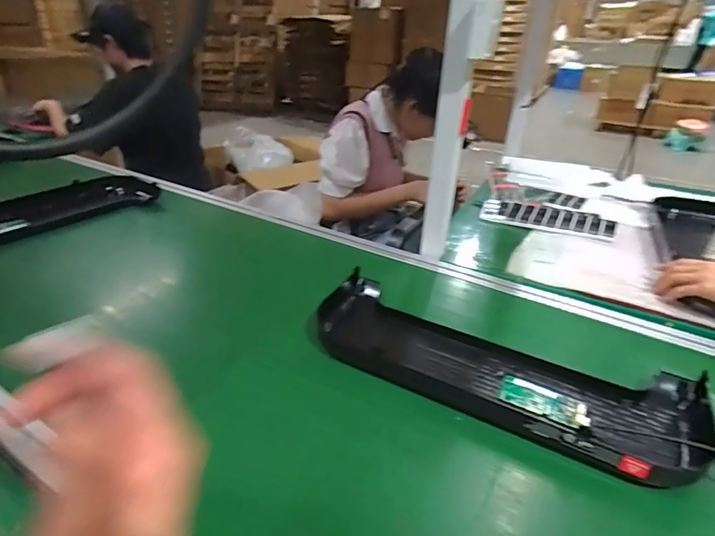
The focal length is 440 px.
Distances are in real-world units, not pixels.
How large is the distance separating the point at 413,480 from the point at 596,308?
42.6cm

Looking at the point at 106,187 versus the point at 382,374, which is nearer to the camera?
the point at 382,374

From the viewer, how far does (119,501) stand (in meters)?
0.155

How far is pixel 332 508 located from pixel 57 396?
659 mm

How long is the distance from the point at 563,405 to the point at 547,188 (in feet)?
2.712

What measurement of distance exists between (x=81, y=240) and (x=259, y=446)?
0.701 m

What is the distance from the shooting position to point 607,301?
77.3cm

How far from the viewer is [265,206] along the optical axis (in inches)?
64.85

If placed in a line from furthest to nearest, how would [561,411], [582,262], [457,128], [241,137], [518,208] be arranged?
[241,137], [518,208], [582,262], [457,128], [561,411]

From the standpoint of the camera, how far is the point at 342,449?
757mm

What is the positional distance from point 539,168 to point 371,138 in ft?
1.751

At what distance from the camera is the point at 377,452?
30.35 inches

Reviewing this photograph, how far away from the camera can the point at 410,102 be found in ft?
4.028

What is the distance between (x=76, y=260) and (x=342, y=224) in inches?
30.72

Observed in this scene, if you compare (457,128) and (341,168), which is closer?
(457,128)

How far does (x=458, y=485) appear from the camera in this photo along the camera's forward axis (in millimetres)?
793

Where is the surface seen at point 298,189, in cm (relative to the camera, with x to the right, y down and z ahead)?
(-24.4, -32.0, 177.4)

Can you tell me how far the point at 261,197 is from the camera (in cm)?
169.8

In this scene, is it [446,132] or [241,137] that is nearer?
[446,132]

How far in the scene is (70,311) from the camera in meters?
1.116

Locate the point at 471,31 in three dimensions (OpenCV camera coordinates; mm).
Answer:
(171, -359, 680)

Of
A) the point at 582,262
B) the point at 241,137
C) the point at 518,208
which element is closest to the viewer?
the point at 582,262

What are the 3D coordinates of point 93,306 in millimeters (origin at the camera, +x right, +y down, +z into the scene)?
(-734, 106, 1170)
